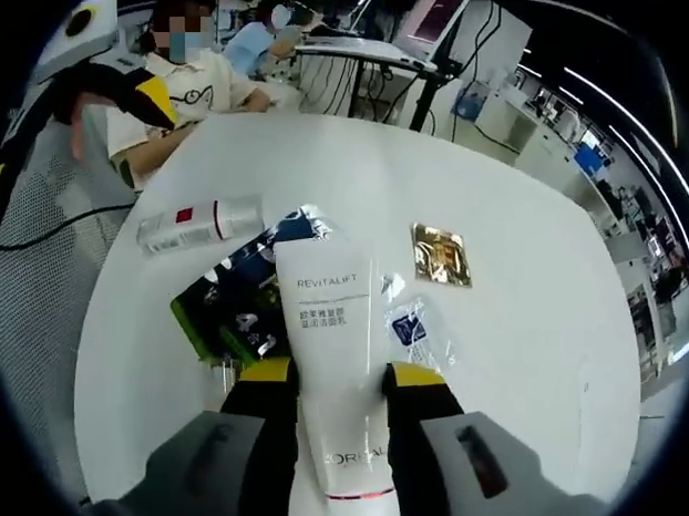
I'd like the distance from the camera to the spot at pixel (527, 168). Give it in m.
1.85 m
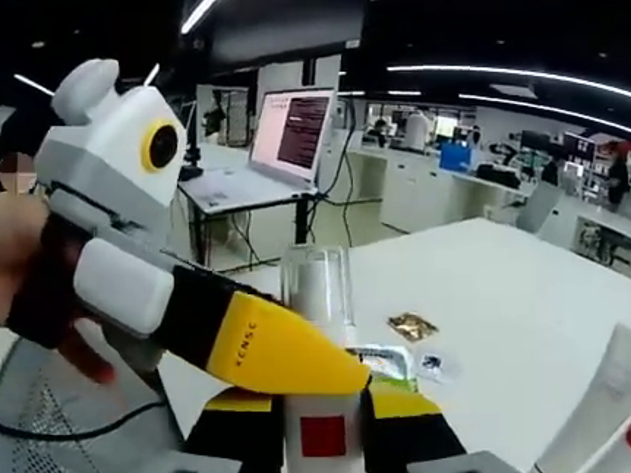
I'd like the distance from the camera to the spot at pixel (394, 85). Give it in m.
5.19 m
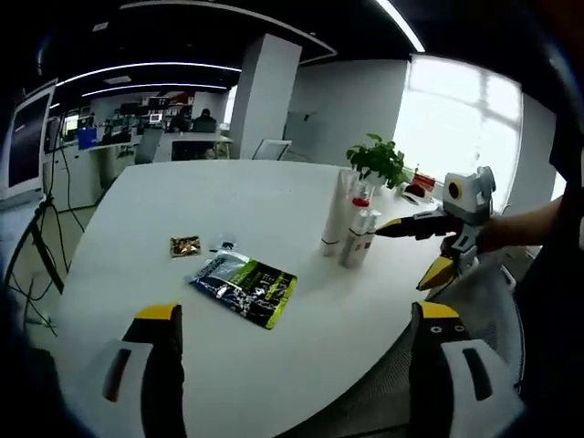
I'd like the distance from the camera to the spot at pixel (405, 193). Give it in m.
1.34 m
